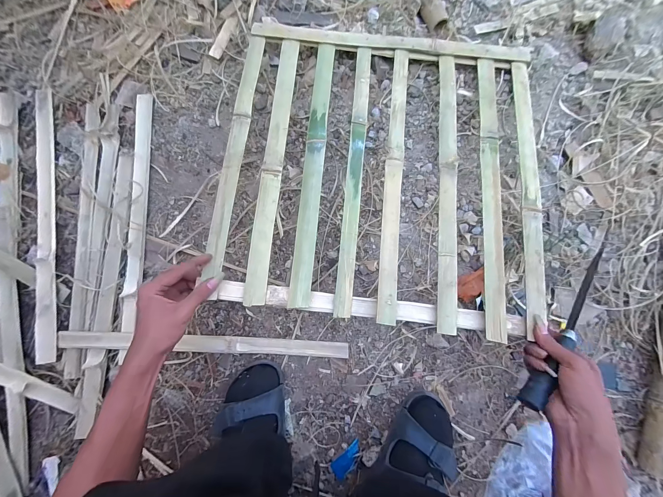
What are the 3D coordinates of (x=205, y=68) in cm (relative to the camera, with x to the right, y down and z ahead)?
(-24.6, -35.3, 54.8)

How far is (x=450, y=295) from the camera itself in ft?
1.276

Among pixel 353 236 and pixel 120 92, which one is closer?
pixel 353 236

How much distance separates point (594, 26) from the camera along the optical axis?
48.5 centimetres

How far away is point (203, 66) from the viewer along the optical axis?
1.796ft

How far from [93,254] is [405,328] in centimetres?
57.6

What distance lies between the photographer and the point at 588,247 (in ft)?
1.556

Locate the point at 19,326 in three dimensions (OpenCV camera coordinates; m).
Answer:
(-0.555, 0.139, 0.498)

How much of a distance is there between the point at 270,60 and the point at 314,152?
0.259 meters

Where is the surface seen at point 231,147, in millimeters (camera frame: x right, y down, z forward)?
(-159, -161, 446)

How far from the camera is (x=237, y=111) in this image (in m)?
0.462

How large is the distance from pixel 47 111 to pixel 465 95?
77.7 centimetres

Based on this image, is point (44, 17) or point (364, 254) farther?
point (44, 17)

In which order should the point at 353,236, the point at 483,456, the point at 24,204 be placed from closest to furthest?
the point at 353,236 < the point at 483,456 < the point at 24,204

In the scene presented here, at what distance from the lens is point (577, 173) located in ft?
1.587

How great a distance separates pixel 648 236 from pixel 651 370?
0.221 m

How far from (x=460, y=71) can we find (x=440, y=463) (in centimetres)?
66.6

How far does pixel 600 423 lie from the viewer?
300 millimetres

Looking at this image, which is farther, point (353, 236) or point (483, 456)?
point (483, 456)

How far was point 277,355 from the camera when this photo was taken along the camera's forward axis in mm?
498

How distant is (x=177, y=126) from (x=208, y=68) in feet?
0.433

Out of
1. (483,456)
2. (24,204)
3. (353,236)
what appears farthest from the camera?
(24,204)

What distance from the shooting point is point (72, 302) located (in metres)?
0.503
